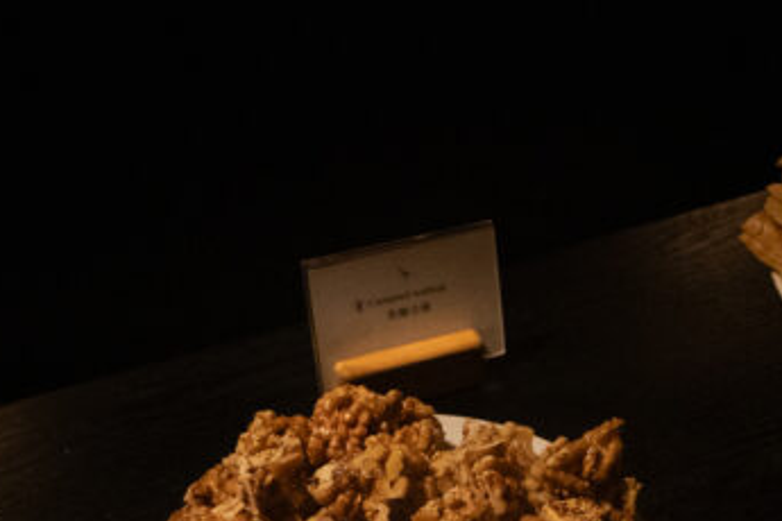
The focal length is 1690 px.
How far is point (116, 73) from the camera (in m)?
0.931
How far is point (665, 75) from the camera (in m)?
1.115
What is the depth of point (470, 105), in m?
1.044
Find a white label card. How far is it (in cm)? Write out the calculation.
Location: (404, 295)
Edge pixels: (311, 318), (499, 270)
Size in pixels = √((499 − 311)² + (318 − 270)²) = 194 px
Physical size ≈ 9.9 cm
Distance = focal length × physical size ÷ size in pixels = 1690 × 9.9 ÷ 194 = 86.2 cm
